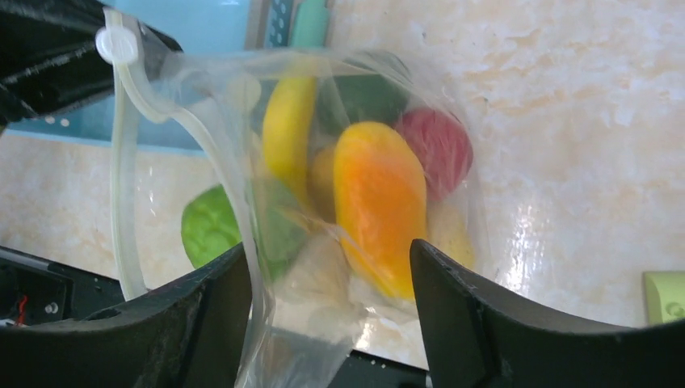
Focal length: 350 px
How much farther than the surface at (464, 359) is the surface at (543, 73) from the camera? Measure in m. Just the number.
0.208

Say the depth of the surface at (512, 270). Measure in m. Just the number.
0.298

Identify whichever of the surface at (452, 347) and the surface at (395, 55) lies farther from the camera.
surface at (395, 55)

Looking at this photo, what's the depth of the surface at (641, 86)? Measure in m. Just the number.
0.274

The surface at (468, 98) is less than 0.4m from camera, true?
yes

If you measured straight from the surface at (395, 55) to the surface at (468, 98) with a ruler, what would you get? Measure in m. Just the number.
0.079

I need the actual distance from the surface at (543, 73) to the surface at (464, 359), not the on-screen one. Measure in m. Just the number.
0.290

